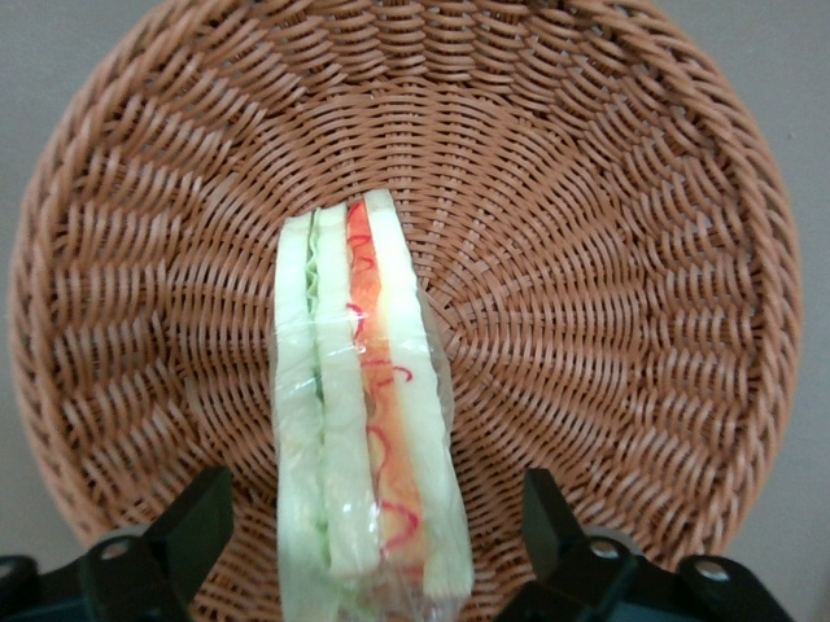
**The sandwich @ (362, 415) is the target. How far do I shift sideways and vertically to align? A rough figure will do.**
Roughly 3 mm left and 30 mm up.

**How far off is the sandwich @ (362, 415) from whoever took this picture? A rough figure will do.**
137 mm.

